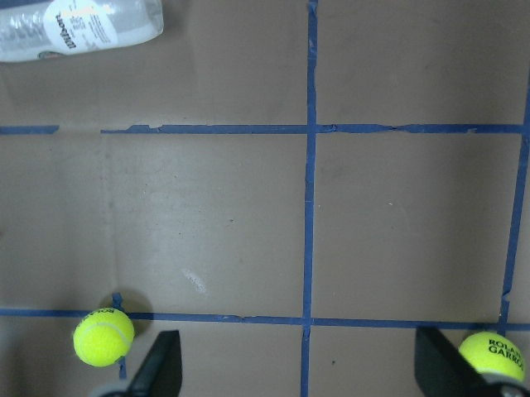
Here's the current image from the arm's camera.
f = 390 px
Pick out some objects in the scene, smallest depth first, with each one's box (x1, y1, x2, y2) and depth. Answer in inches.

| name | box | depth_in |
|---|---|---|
| clear plastic bottle | [0, 0, 164, 62] | 15.5 |
| yellow tennis ball | [459, 332, 525, 382] | 16.5 |
| yellow tennis ball | [73, 308, 134, 367] | 17.6 |

